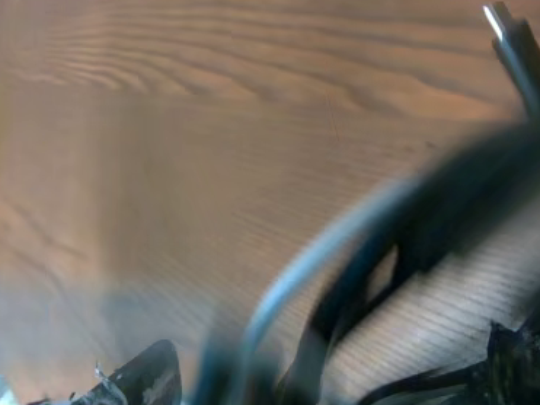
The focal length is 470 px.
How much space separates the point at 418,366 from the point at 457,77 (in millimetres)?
136

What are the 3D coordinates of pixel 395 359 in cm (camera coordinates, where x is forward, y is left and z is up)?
(22.7, -6.2, -7.7)

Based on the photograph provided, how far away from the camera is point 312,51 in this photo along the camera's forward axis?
0.285 metres

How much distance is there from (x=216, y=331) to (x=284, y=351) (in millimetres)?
72

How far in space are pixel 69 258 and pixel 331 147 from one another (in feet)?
1.358

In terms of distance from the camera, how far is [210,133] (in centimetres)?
36.2

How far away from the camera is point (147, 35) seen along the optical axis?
452 mm

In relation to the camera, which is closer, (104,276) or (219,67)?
(219,67)

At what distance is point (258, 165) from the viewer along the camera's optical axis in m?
0.317

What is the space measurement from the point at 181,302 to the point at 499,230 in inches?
10.30

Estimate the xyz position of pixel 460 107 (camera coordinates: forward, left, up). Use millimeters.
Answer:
(209, -87, 44)

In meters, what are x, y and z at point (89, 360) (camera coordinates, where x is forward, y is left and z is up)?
(0.512, 0.188, -0.166)

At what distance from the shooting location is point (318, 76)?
28.0 centimetres

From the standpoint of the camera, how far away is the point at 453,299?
205 millimetres

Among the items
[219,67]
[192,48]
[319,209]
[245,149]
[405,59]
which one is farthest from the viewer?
[192,48]

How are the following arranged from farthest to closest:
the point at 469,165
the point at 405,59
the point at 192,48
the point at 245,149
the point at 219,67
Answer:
1. the point at 192,48
2. the point at 219,67
3. the point at 245,149
4. the point at 405,59
5. the point at 469,165

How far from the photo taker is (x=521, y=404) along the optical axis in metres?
0.075

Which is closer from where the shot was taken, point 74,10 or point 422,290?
point 422,290

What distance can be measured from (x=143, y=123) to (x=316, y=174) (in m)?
0.228

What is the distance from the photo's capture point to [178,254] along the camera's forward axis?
387 mm

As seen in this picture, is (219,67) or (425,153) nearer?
(425,153)

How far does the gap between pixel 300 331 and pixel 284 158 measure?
0.348ft

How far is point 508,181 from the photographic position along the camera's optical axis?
18.9 cm
